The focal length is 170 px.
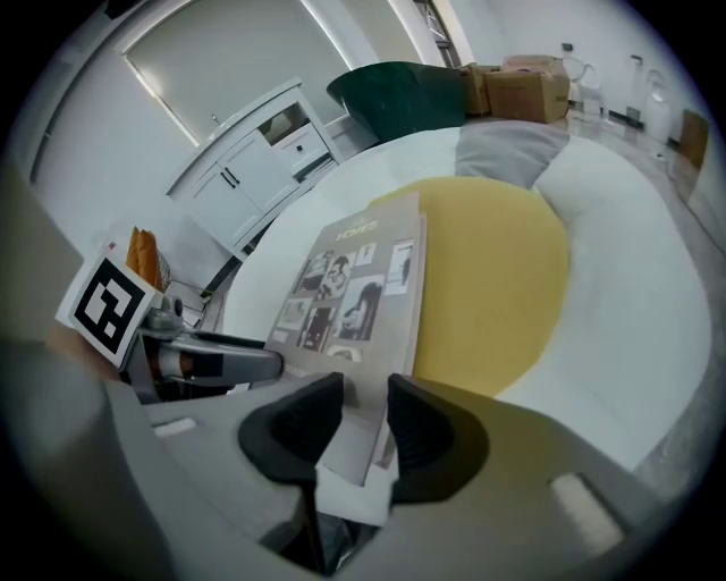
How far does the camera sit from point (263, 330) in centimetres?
25.3

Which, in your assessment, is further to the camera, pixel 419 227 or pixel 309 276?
pixel 309 276

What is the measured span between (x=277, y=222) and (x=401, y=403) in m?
0.534

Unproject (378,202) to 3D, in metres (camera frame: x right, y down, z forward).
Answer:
(0.022, -0.155, 0.278)

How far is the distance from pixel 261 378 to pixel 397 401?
0.390ft

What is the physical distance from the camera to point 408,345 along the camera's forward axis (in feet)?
0.352

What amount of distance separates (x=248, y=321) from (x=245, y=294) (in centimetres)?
7.8

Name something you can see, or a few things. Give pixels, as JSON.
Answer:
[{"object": "dark green tub", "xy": [408, 92]}]

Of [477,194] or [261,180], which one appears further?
[261,180]

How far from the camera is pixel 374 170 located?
0.402 metres

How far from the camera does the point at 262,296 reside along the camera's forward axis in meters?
0.300

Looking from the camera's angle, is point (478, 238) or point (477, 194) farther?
point (477, 194)

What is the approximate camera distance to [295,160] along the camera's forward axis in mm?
799

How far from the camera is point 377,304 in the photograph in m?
0.126

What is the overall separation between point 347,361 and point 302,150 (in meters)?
1.133

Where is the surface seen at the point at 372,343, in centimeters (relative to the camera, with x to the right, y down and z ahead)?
(0.5, 3.5, 11.6)

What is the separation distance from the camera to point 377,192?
346 mm

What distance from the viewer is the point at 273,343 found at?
155mm
